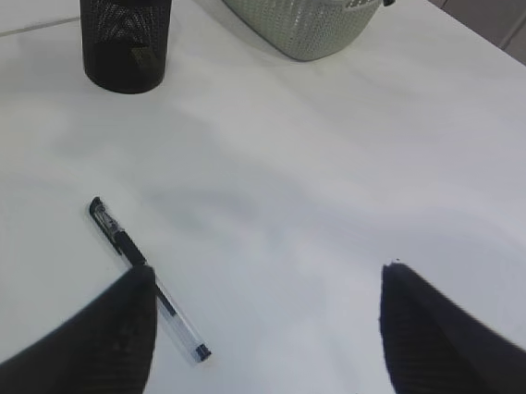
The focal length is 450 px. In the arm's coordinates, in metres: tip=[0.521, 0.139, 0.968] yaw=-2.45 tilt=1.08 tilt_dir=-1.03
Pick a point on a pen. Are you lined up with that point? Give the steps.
Pen: pixel (117, 237)
Spot straight below the gripper: below the image
Offset right in the image: about -0.058 m
Offset up in the image: about 0.130 m
Image right, in the arm's axes = (cos(yaw), sin(yaw)) = (cos(-2.45), sin(-2.45)) = (-0.770, -0.638)
Image up, in the arm's axes = (-sin(yaw), cos(yaw)) = (0.638, -0.770)
Move = offset right * image right + offset up * image up = -0.058 * (-0.770, -0.638) + 0.130 * (0.638, -0.770) = (0.128, -0.063) m
Goal = tip + move = (0.521, 0.139) + (0.128, -0.063) = (0.649, 0.076) m
Distance to move = sqrt(0.128^2 + (-0.063)^2) = 0.143 m
Lined up (within 0.02 m)? 0.143 >= 0.02, so no
